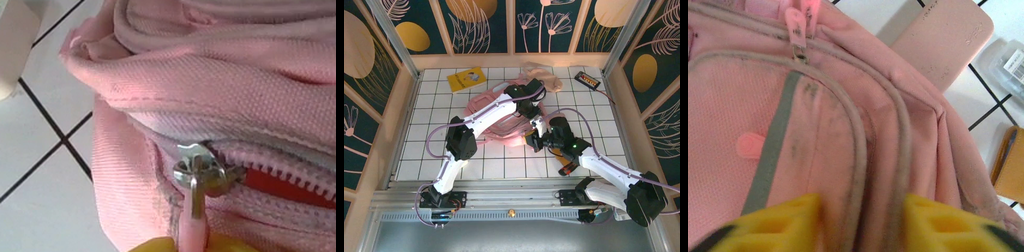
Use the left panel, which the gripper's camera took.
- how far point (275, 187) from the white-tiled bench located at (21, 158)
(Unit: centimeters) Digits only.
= 27.5
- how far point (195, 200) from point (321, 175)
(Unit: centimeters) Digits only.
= 2.4
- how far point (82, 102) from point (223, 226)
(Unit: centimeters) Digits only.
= 25.3
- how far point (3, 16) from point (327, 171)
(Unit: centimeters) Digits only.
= 32.4
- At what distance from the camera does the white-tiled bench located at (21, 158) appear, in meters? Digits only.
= 0.338
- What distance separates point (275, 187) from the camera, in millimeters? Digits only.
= 93
